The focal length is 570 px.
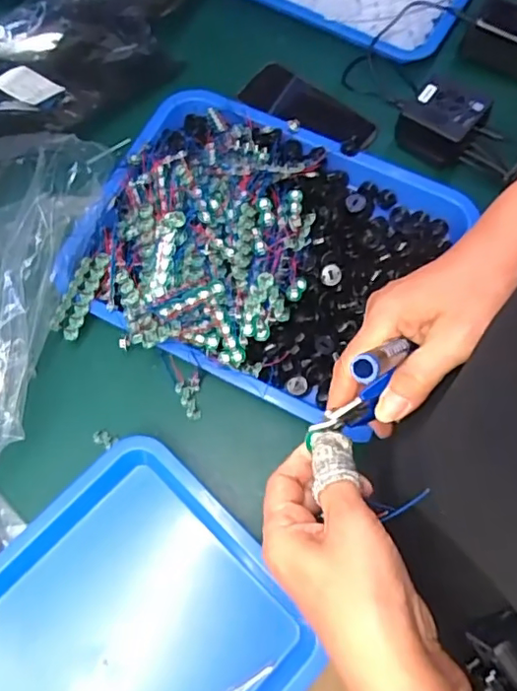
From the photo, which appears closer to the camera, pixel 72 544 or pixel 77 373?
pixel 72 544

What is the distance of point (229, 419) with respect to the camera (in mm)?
557

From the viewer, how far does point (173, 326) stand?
512 millimetres

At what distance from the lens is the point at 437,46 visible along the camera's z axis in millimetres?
702

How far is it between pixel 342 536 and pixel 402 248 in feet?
1.27

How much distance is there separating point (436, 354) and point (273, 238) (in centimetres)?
26.9

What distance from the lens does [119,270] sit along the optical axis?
57.0 cm

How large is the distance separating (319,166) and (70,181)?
0.861 feet

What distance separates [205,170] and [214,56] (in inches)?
8.40

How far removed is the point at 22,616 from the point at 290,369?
34.2 centimetres

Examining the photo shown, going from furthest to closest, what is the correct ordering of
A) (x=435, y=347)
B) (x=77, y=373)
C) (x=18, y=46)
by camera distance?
1. (x=18, y=46)
2. (x=77, y=373)
3. (x=435, y=347)

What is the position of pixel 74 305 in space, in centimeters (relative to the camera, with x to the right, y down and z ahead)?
(-18.6, -4.0, 55.8)

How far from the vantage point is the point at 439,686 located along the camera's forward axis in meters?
0.24

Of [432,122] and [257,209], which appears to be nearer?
[257,209]

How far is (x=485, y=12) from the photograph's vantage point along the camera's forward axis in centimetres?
67.2

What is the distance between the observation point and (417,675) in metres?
0.24

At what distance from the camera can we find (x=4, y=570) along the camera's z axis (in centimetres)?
50.7

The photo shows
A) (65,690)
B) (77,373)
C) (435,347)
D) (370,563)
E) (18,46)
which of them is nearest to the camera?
(370,563)

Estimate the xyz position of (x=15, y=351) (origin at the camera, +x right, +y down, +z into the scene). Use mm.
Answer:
(-214, 5, 484)

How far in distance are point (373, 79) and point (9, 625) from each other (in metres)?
0.71

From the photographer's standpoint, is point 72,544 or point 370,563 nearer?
point 370,563

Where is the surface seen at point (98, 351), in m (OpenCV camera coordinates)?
(-0.174, 0.007, 0.604)

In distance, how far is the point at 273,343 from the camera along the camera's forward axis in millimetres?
565
